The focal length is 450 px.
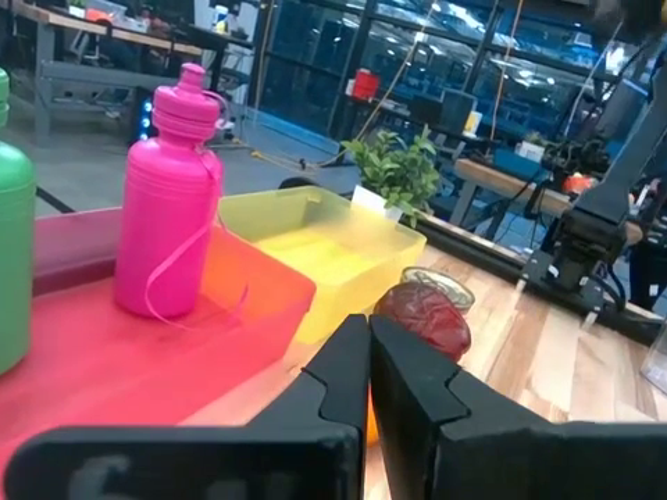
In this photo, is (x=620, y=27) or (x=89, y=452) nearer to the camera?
(x=89, y=452)

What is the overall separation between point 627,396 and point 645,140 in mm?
380

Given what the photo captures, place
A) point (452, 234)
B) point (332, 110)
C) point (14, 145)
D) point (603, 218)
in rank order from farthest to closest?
point (332, 110) > point (14, 145) > point (452, 234) > point (603, 218)

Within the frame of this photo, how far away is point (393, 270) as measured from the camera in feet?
1.668

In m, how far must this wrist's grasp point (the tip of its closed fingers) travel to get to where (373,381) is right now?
0.020

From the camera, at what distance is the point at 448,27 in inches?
165.49

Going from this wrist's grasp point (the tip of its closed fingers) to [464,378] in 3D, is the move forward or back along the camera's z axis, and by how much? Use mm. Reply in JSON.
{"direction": "back", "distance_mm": 38}

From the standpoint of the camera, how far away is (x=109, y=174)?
9.388 ft

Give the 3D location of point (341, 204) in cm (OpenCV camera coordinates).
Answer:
(1.0, -6.4, 64.0)

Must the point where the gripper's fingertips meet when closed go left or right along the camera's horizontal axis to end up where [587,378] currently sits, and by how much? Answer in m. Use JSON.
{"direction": "right", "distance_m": 0.278}

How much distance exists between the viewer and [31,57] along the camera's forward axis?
3081mm

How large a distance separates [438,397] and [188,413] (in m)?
0.262

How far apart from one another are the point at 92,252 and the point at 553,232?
656 mm

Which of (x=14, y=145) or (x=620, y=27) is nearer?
(x=620, y=27)

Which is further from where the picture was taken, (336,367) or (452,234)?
(452,234)

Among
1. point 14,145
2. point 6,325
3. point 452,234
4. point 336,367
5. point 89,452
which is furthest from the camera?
point 14,145

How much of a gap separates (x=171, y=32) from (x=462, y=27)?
2.564 m

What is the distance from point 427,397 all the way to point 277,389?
301mm

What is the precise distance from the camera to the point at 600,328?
654 millimetres

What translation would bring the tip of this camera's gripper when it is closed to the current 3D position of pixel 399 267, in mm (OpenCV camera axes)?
(67, 0, 413)

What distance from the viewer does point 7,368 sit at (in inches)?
10.99

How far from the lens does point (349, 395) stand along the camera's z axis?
6.5 cm

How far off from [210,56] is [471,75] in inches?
93.12

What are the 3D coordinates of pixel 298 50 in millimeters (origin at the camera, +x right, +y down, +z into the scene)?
(-384, -2149, 4852)

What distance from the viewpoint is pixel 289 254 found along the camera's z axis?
0.574 meters

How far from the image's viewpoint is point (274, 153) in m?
4.547

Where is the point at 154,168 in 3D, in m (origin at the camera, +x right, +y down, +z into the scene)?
(-0.130, -0.059, 0.327)
